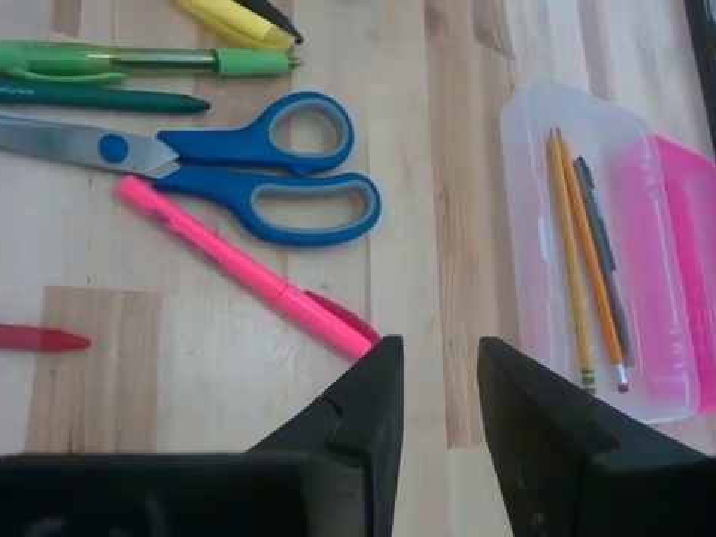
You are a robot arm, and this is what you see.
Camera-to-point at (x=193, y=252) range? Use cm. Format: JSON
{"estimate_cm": 20.4}
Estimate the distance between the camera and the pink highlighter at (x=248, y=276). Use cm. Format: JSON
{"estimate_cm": 20.6}
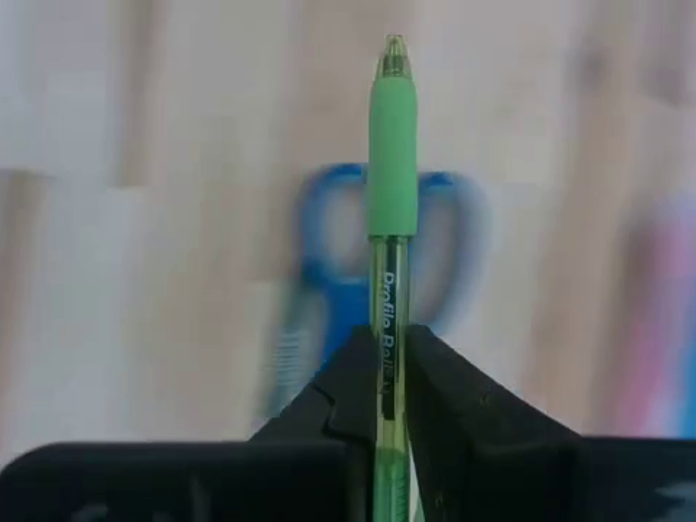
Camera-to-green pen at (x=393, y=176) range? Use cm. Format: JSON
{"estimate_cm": 9.8}
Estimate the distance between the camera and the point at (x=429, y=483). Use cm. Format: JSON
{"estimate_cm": 7.5}
